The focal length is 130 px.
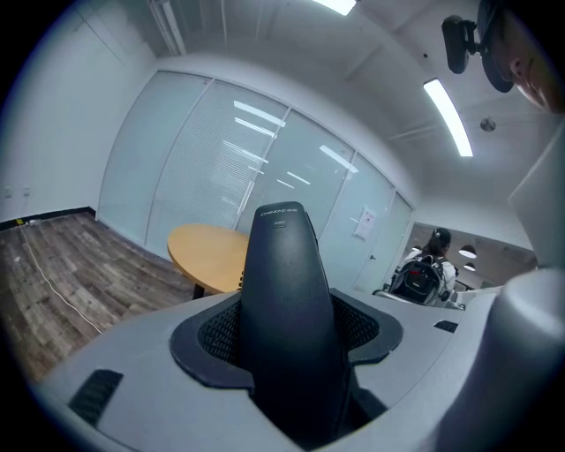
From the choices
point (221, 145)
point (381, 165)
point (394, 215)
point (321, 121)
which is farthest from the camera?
point (394, 215)

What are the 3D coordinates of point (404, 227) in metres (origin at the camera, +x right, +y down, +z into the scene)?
(2.480, 0.042, 2.214)

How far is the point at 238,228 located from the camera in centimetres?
145.8

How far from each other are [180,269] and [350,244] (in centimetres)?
204.0

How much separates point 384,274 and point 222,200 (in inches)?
125.09

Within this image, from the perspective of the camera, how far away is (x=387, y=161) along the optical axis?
1787 millimetres

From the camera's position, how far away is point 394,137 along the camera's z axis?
1.620m

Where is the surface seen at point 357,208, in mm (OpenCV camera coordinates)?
(1070, -242, 1802)

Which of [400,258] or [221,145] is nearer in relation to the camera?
[221,145]

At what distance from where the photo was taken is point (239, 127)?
124.1 centimetres

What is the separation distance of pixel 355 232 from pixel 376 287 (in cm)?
154.2

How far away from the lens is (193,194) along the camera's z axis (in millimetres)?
1273

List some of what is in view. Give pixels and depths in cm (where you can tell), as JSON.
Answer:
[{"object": "table", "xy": [207, 252], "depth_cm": 66.3}, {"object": "handset", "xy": [287, 309]}]

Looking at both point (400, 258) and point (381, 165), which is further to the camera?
point (400, 258)

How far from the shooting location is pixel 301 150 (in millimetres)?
1451

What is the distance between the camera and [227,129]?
1214mm

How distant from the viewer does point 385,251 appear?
2.163 m

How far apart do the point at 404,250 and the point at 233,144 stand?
3.698 metres
